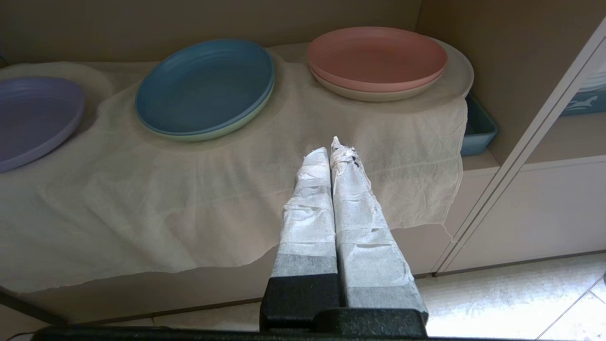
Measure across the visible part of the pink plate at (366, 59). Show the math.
Real span ≈ 18.2 cm
Endpoints: (308, 59), (447, 59)
Apparent span = 447 − 308 = 139 px
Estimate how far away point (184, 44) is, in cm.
54.3
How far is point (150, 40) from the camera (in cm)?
52.4
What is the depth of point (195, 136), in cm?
35.2
